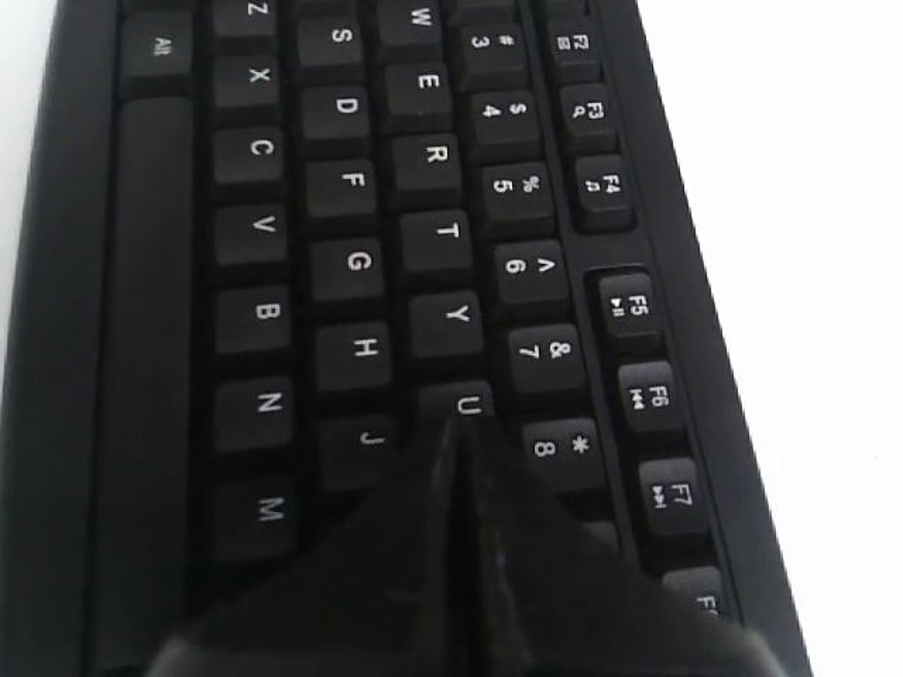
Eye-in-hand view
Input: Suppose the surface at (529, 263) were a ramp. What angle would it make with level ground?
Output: 2 deg
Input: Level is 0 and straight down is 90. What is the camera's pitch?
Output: 73 deg
